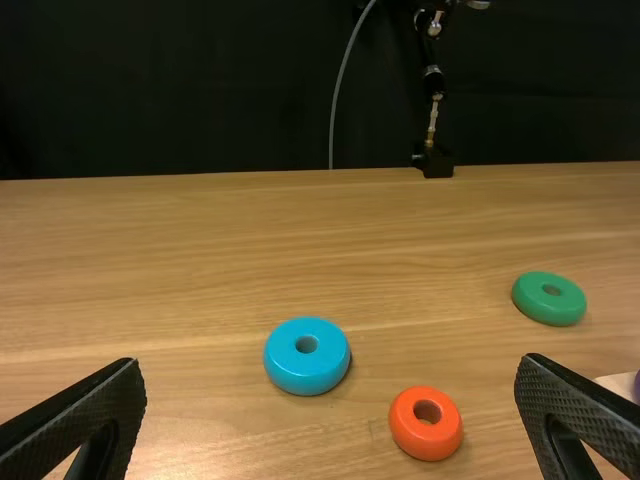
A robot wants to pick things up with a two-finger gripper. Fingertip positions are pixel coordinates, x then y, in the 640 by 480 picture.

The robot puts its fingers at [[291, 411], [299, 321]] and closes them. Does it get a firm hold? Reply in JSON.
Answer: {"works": true}

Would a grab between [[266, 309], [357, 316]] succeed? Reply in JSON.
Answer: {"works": false, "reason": "misses"}

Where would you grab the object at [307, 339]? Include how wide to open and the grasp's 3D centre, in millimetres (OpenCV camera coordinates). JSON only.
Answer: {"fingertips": [[250, 361], [363, 361]], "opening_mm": 81, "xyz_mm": [-12, 89, 281]}

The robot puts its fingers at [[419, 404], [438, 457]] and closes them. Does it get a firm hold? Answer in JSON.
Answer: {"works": false, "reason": "too_narrow"}

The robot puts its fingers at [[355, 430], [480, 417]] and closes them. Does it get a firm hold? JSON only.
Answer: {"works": true}

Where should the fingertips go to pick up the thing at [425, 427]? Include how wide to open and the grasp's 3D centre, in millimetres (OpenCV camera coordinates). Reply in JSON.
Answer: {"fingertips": [[372, 410], [478, 453]], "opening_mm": 65, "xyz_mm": [61, 118, 237]}

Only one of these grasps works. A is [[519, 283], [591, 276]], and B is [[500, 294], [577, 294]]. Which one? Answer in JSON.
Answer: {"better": "B", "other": "finger_hits_object"}

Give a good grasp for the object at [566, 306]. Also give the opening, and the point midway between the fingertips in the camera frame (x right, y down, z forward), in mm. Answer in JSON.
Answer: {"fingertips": [[500, 286], [596, 323]], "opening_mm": 79, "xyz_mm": [196, 58, 343]}

